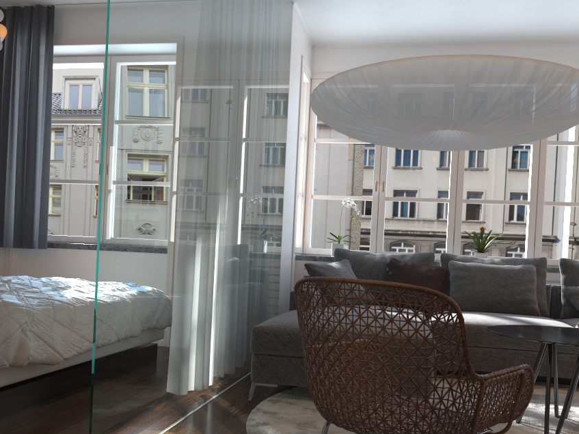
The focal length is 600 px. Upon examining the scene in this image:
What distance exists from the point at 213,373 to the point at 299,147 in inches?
103

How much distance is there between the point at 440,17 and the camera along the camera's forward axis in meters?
5.06

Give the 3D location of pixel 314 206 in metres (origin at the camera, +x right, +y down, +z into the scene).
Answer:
(2.60, -1.05, 64.19)

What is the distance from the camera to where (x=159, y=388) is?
2479 millimetres

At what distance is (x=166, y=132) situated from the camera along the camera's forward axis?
2.51 m

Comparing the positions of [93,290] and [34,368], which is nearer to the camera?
[34,368]

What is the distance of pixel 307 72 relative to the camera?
561 centimetres

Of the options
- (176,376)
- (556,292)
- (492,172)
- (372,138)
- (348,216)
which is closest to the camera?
(176,376)

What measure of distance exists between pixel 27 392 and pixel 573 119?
9.62 feet

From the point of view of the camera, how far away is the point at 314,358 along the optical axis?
6.73ft

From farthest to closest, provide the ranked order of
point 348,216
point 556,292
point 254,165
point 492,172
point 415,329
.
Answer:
point 348,216, point 492,172, point 556,292, point 254,165, point 415,329

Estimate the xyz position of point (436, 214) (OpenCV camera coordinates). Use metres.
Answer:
(14.43, -0.18, 59.56)

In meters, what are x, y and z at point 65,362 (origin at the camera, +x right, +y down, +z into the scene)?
(-1.15, 0.75, 3.05)

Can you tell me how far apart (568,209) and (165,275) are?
89.1ft

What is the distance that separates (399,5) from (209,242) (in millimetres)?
2837

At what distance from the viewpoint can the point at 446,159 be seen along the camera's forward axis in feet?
196

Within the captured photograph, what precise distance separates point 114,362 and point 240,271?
1.61m

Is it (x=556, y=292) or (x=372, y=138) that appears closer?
(x=372, y=138)

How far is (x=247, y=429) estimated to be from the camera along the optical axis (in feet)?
8.53

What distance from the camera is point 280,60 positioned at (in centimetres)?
454

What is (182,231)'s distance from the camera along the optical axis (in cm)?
270

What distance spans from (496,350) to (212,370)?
189 cm

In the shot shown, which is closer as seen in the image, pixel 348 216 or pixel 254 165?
pixel 254 165
